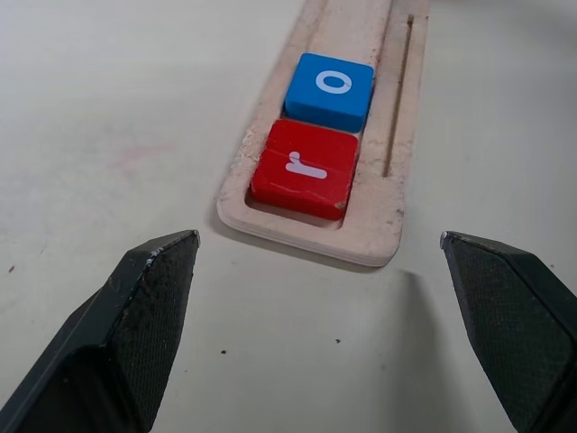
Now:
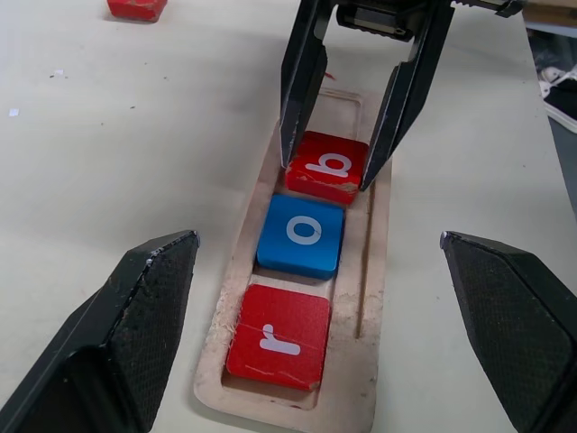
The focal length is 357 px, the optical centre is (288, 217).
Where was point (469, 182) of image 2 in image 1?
[505, 64]
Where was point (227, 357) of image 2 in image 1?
[252, 180]
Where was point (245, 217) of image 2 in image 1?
[274, 74]
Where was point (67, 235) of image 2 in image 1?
[96, 84]
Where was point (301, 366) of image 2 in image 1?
[327, 188]
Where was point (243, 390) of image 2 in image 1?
[267, 212]
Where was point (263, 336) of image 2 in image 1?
[289, 161]
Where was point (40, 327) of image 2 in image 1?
[68, 156]
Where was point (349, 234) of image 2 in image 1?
[379, 93]
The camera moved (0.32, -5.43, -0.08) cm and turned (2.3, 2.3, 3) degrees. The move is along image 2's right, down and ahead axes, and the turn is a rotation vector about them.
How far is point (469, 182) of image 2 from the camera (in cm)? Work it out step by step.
Same point in image 1: (505, 64)
Lens distortion: small
With the camera's turn undone = (505, 64) rotated by (-2.3, -2.3, -3) degrees = (475, 74)
Disparity in y = 74 - 182 = -108 px
Pixels from centre = 74 - 217 = -143 px
Depth = (focal length × move down - pixels from centre × move ahead) / disparity = (357 × (-5.43) - (-143) × (-0.08)) / (-108) = (-1938.51 - 11.44) / (-108) = -1949.95 / (-108) = 18.1 cm
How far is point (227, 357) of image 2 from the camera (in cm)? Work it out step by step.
Same point in image 1: (252, 180)
Lens distortion: small
With the camera's turn undone = (252, 180) rotated by (-2.3, -2.3, -3) degrees = (236, 197)
Disparity in y = 197 - 357 = -160 px
Pixels from centre = 197 - 217 = -20 px
Depth = (focal length × move down - pixels from centre × move ahead) / disparity = (357 × (-5.43) - (-20) × (-0.08)) / (-160) = (-1938.51 - 1.6) / (-160) = -1940.11 / (-160) = 12.1 cm
